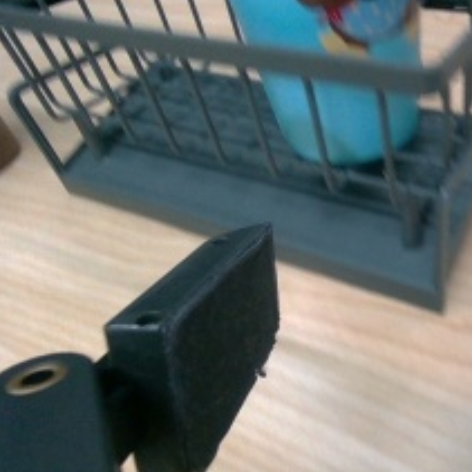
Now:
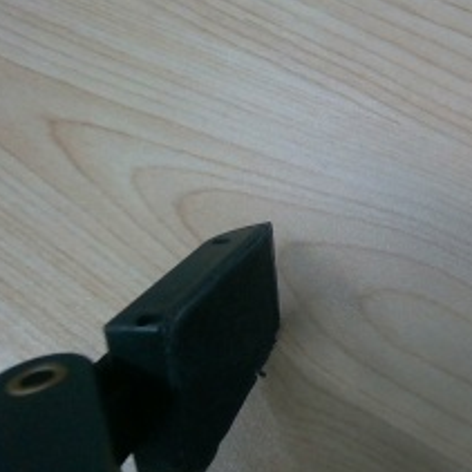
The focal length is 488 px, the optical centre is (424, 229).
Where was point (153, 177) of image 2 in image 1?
out of view
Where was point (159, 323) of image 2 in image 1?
on the gripper
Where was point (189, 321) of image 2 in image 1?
on the gripper
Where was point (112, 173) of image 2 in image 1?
out of view
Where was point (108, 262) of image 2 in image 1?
out of view
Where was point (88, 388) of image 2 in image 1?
on the gripper
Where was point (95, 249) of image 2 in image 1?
out of view
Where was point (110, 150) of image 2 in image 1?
out of view
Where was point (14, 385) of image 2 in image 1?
on the gripper
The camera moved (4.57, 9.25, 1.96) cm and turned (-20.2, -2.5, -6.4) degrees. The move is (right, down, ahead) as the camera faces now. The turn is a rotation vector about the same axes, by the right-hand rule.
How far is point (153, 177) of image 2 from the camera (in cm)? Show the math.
In image 1: out of view, so can't triangulate
Estimated depth ≈ 12.1 cm
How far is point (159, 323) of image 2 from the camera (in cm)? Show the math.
In image 1: it moves with the camera, so can't triangulate
Estimated depth ≈ 6.0 cm
